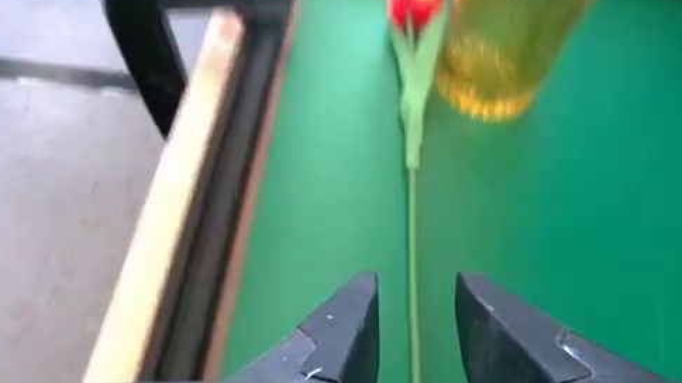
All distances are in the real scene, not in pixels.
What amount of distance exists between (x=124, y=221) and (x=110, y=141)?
243 mm

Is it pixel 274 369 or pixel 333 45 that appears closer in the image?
pixel 274 369

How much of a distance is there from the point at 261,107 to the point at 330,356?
0.201m

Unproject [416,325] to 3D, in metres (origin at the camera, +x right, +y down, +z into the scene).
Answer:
(0.033, 0.059, 0.195)

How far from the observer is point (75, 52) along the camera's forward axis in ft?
4.520

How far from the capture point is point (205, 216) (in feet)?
0.684

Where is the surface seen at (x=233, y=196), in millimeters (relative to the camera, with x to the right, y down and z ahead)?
(-50, 3, 219)

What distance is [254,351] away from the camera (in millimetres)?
188

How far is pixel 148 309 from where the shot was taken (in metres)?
0.182

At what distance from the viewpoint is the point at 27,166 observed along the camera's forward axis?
118.3cm

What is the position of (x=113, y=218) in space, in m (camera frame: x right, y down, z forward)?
(-0.538, 0.067, 1.121)

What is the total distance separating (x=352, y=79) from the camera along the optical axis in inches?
10.41

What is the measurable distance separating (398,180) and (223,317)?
105mm

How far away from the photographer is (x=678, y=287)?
21.0 cm

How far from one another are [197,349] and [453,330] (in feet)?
0.352

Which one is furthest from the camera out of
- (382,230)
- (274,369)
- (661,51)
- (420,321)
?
(661,51)

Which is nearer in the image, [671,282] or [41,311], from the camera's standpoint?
[671,282]

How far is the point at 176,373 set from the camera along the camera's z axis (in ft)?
0.576

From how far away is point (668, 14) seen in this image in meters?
0.313

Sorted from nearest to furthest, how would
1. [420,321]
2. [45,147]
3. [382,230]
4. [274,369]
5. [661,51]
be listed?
[274,369] → [420,321] → [382,230] → [661,51] → [45,147]

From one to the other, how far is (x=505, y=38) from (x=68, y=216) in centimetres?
115.9

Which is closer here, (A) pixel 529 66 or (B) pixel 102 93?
(A) pixel 529 66

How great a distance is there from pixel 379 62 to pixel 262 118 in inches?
3.09
